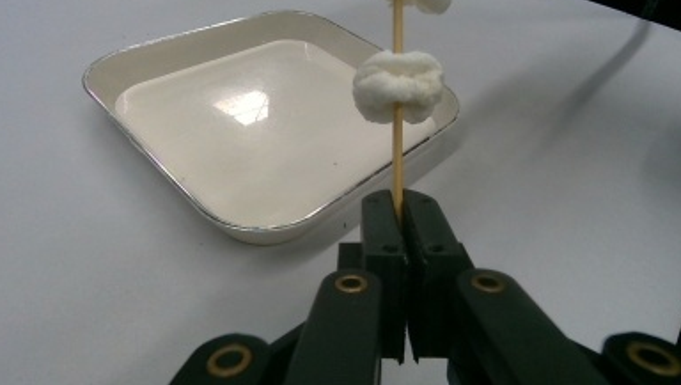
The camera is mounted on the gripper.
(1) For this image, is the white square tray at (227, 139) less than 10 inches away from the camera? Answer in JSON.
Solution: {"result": true}
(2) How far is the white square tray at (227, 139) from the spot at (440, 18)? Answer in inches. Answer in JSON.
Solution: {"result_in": 9}
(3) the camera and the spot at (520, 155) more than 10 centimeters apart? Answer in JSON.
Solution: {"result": true}
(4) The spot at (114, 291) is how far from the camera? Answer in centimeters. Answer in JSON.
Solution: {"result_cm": 14}
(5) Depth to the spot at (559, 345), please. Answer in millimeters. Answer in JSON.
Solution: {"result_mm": 51}
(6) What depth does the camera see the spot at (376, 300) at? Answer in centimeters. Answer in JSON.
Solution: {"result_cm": 6}
